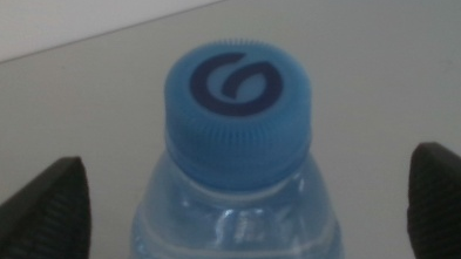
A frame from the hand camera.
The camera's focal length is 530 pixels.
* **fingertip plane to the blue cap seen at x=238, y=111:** 20.0 cm
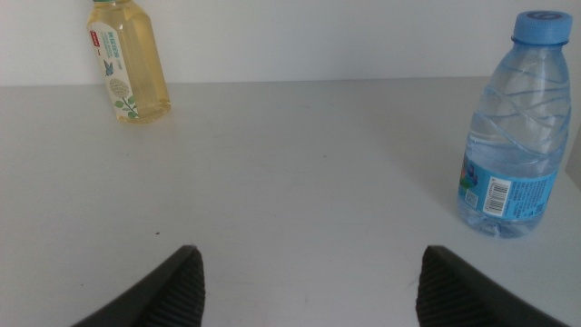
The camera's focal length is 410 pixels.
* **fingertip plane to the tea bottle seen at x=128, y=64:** 40.0 cm
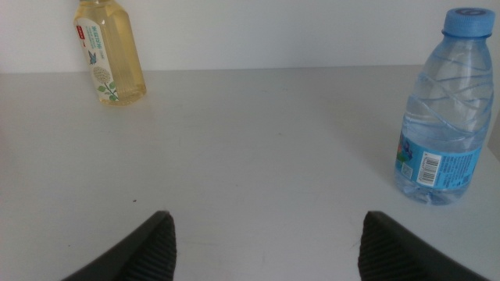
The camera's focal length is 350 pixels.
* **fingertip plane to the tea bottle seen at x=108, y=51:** 39.8 cm
